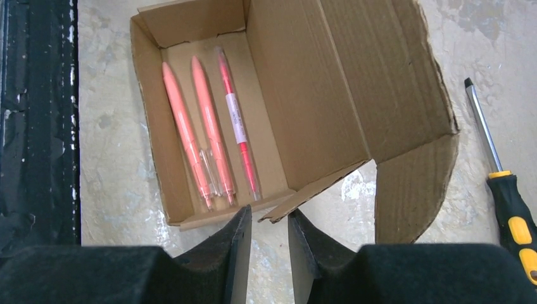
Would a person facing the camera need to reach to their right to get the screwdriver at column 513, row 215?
no
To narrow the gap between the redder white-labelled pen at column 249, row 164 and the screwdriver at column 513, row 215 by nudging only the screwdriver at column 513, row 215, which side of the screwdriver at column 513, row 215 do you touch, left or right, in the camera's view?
right
